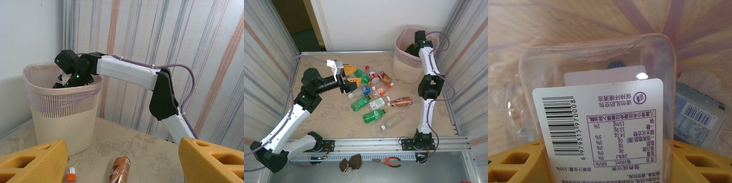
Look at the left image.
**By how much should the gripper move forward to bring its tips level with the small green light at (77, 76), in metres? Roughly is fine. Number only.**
0.37

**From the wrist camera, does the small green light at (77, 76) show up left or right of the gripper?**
left

